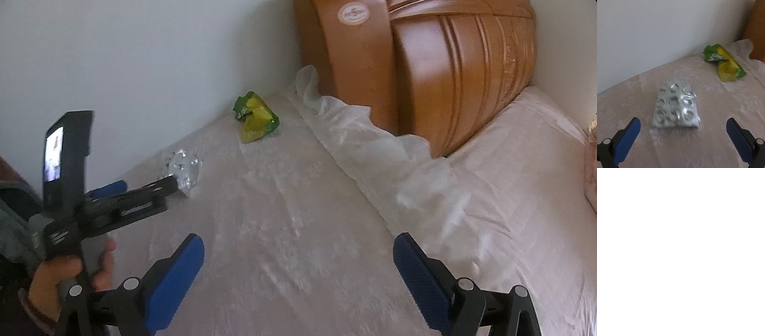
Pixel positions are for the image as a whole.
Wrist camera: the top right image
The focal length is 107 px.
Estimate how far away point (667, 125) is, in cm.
13.4
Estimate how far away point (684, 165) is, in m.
0.125
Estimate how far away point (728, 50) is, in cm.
28.4
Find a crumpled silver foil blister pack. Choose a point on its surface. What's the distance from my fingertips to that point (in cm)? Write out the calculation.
Where the fingertips would meet: pixel (683, 119), depth ≈ 13.1 cm
Crumpled silver foil blister pack: pixel (676, 106), depth ≈ 14.2 cm
Ahead = object depth - fingertip depth = 14.2 - 13.1 = 1.1 cm
Right of the fingertips ≈ -0.9 cm
Down from the fingertips ≈ -1.4 cm
Distance = sqrt(ahead^2 + right^2 + down^2) = sqrt(1.1^2 + (-0.9)^2 + (-1.4)^2) = 2.0 cm
